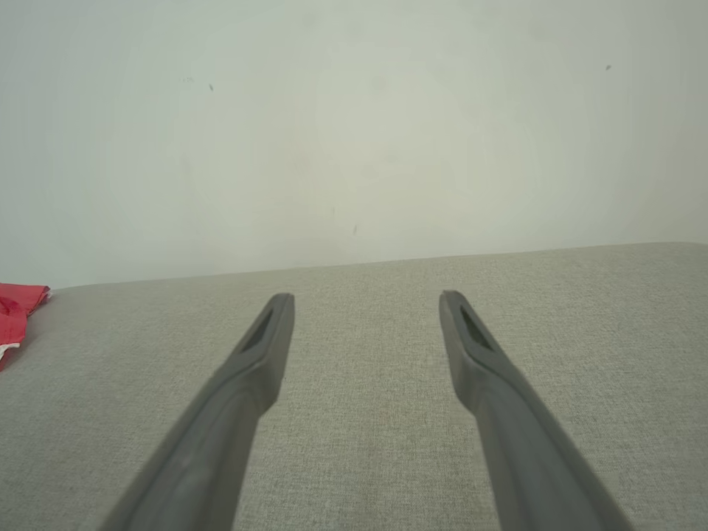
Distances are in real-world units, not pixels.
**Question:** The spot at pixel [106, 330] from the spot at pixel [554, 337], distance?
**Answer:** Around 44.9 centimetres.

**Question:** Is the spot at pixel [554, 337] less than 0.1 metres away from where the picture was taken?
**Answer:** No

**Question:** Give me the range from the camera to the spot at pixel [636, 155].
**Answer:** 51.1 centimetres from the camera.

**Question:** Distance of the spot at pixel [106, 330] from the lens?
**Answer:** It's roughly 40.3 centimetres from the lens.

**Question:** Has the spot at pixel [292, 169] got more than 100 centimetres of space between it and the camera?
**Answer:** No

